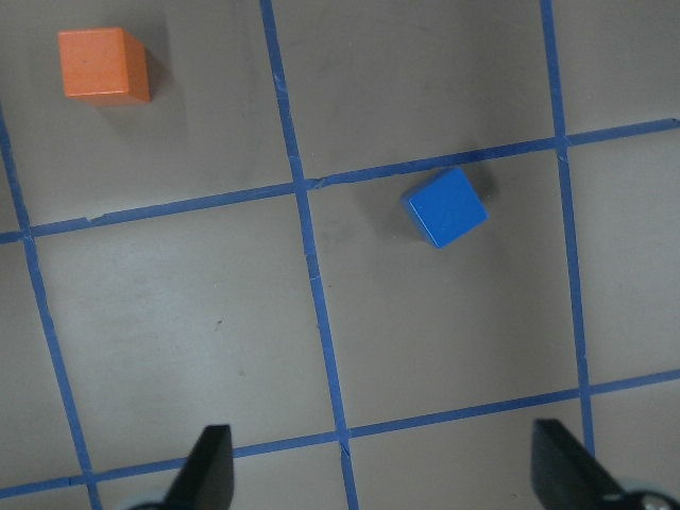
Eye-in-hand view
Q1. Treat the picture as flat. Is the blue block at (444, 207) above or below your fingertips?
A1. above

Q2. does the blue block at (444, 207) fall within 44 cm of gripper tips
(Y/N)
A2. Y

